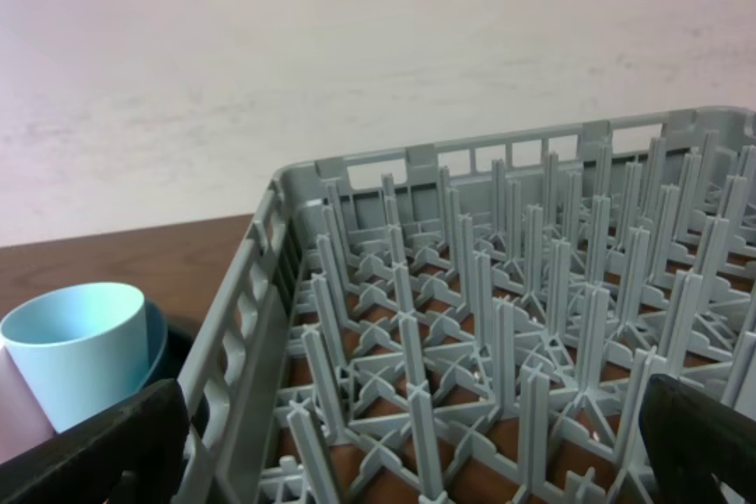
Measured sideways from the fingers, the position of the large grey plastic dishwasher rack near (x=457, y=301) is 3.8 cm to the right.
The distance from the fingertips to the light blue cup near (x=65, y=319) is 31.3 cm.
